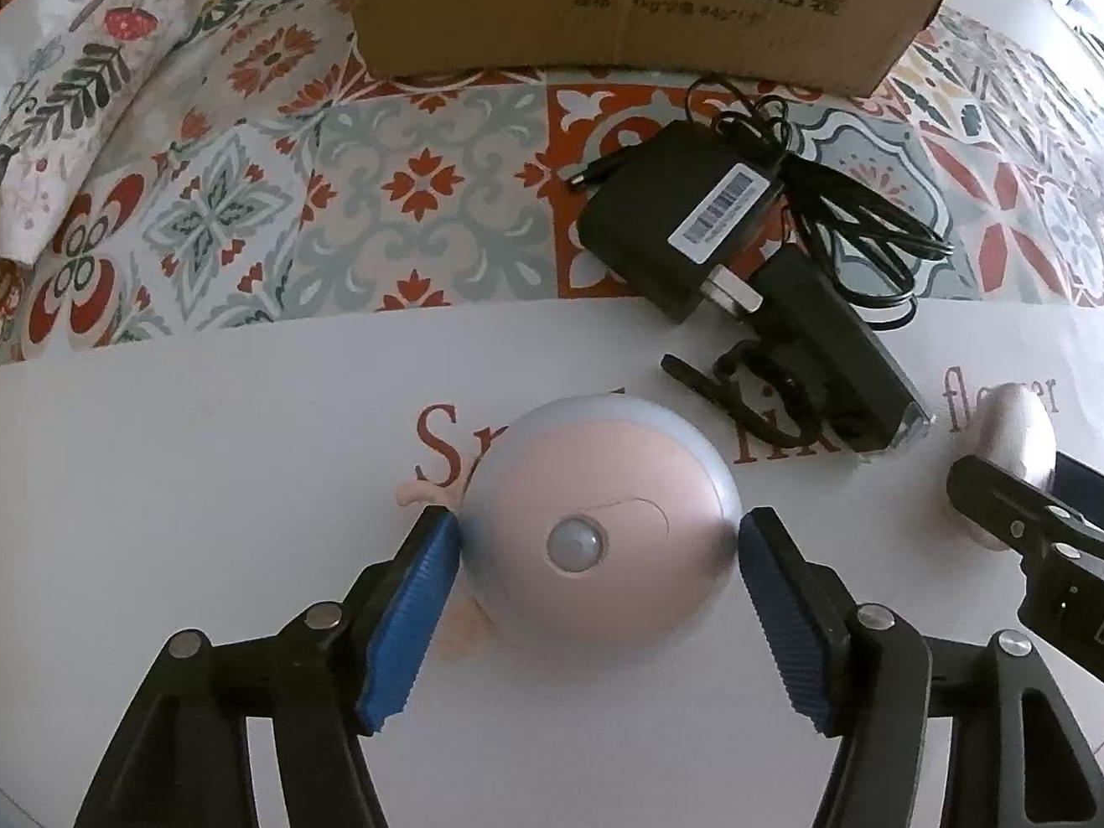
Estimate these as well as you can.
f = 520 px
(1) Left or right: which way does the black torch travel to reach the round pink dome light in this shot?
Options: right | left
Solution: left
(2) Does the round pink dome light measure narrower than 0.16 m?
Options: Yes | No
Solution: Yes
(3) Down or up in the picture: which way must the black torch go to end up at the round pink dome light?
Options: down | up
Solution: down
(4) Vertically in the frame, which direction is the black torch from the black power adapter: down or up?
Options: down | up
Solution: down
